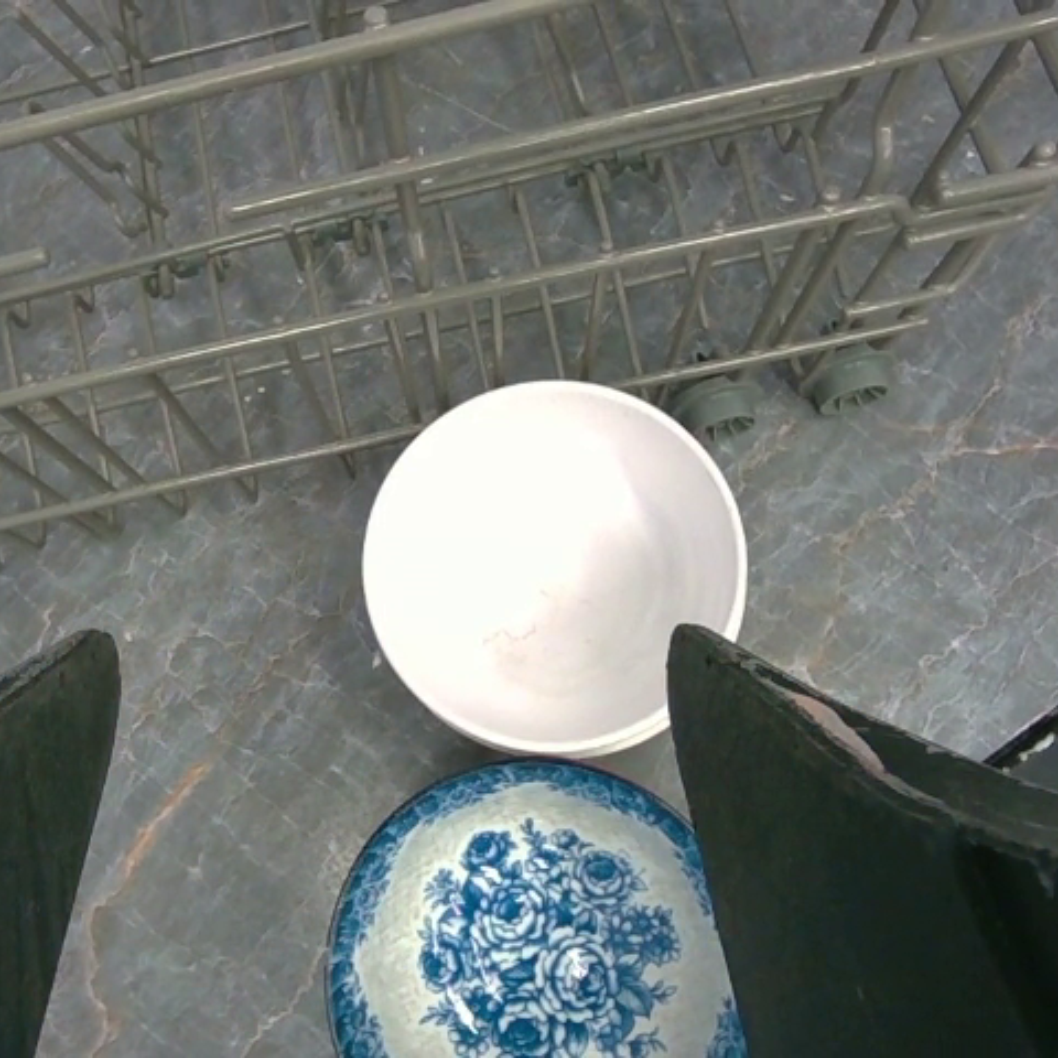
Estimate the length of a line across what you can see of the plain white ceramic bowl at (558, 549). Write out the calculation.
Actual span ~ 11.2 cm
Edges: (438, 716), (664, 417)
Span in pixels = sqrt((664 - 438)**2 + (716 - 417)**2) = 375 px
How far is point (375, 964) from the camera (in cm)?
28.4
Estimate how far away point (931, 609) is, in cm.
36.2
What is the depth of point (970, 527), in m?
0.368
